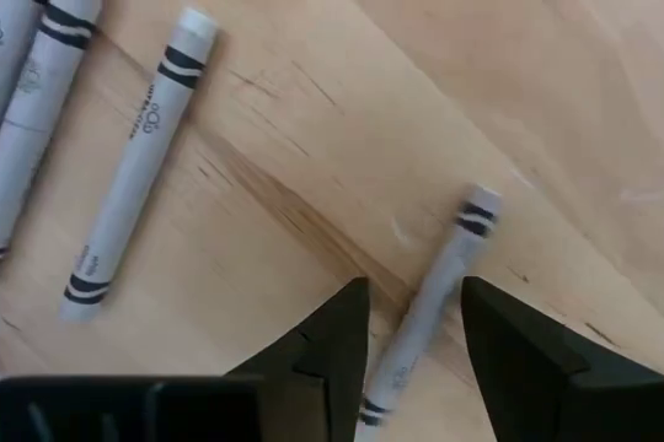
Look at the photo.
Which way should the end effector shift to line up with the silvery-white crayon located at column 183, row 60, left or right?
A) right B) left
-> B
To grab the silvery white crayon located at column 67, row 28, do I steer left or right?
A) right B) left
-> B
